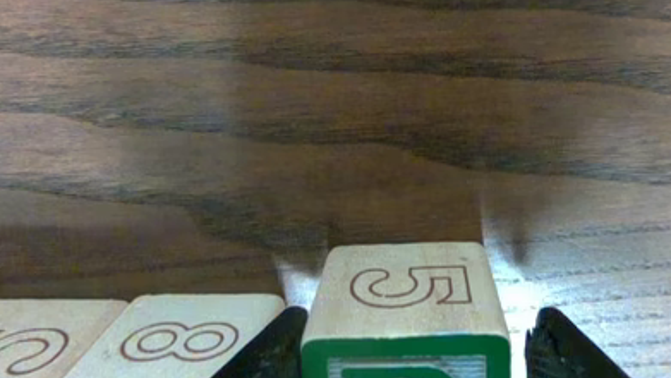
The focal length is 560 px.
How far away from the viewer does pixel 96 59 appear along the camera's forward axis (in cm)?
10.3

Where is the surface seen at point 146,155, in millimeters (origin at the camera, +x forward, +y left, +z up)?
(108, 34, 6)

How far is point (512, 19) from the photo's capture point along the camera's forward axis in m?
0.091

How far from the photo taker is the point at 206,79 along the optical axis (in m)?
0.102

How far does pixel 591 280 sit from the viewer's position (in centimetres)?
10.5

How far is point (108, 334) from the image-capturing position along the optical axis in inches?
4.15

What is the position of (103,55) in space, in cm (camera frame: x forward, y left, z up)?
(10.3, 4.0, 2.4)

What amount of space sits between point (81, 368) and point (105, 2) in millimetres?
60

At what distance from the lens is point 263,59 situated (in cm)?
9.9

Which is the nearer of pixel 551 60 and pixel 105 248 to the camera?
pixel 551 60

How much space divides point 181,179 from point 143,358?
0.103ft

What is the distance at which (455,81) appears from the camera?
96 millimetres

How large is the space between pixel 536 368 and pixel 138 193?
0.077 meters

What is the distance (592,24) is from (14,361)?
0.112 metres

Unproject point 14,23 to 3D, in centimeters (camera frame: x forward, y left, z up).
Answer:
(10.3, 5.5, 2.9)

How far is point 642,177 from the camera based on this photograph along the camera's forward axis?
0.097m

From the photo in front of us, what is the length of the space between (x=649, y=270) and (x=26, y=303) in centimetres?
12.1

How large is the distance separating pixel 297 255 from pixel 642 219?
67 millimetres

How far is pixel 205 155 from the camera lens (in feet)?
0.350
